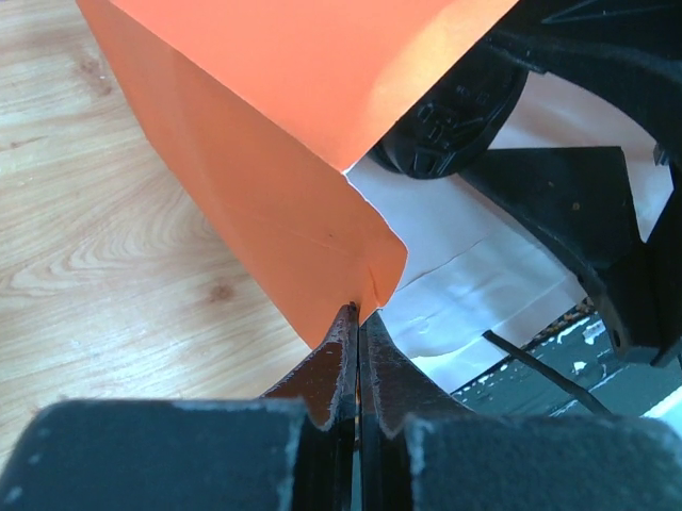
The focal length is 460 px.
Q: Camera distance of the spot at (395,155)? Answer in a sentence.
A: I'd estimate 20.8 cm.
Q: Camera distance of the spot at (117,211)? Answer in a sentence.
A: I'd estimate 31.4 cm.
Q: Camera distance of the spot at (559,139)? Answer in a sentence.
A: I'd estimate 36.1 cm.
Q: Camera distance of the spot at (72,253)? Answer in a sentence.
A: I'd estimate 30.4 cm.
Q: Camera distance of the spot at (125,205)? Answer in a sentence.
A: I'd estimate 31.6 cm.
